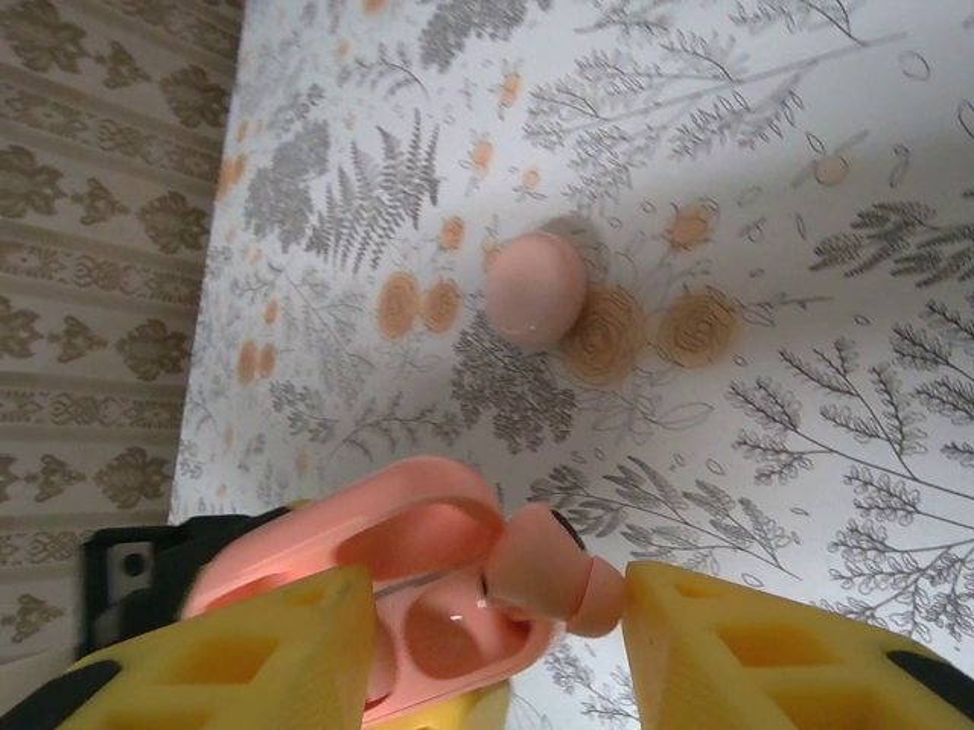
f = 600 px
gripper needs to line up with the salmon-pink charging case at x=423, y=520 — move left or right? Left.
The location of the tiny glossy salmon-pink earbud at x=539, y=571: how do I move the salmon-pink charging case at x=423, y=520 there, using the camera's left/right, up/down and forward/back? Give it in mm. 19 mm to the right, 8 mm down, 2 mm back.
